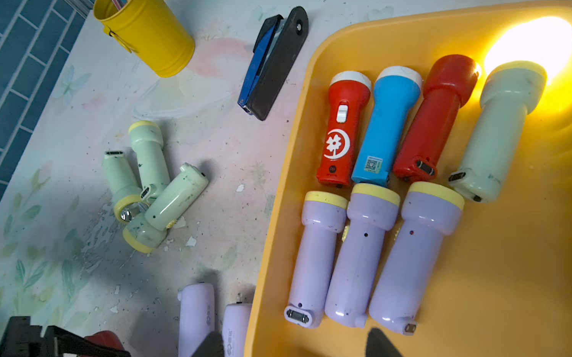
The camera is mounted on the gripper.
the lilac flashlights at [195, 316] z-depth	27 cm
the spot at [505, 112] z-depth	23 cm
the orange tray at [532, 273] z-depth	21 cm
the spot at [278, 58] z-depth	37 cm
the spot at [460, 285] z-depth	23 cm
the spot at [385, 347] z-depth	8 cm
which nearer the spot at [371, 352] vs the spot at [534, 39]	The spot at [371, 352]
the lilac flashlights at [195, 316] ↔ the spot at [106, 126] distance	42 cm
